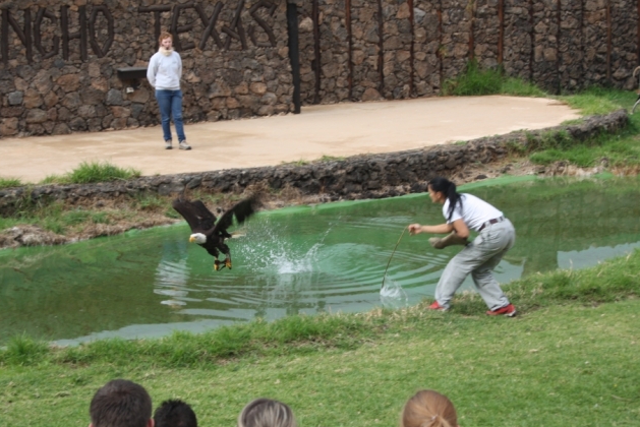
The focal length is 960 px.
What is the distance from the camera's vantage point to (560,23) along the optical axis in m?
19.7

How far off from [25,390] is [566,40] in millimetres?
16038

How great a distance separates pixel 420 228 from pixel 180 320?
2.15 meters

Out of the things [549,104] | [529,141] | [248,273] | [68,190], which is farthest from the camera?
[549,104]

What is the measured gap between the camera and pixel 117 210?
11212mm

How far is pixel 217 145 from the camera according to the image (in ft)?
45.5

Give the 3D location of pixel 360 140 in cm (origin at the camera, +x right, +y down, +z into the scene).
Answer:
(59, -106, 1404)

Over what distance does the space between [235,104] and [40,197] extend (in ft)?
19.3

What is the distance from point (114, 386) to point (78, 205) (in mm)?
7803

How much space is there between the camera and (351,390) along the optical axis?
5.85m

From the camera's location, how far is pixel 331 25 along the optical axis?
17.9 m

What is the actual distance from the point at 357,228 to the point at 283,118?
579 centimetres

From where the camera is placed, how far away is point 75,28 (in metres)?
15.1

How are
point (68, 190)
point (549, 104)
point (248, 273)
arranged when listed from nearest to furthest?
point (248, 273) → point (68, 190) → point (549, 104)

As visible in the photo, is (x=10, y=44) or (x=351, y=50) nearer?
(x=10, y=44)

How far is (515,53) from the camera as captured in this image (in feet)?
63.6

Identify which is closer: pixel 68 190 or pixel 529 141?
pixel 68 190

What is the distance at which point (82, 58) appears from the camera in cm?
1513

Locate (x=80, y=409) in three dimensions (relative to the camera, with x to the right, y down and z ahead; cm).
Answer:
(-142, 116, 571)

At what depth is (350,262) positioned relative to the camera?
31.5ft

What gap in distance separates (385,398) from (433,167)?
7.56 m

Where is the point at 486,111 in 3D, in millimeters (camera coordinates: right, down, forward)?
(2863, -1755, 16619)

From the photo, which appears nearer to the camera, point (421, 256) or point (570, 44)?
point (421, 256)
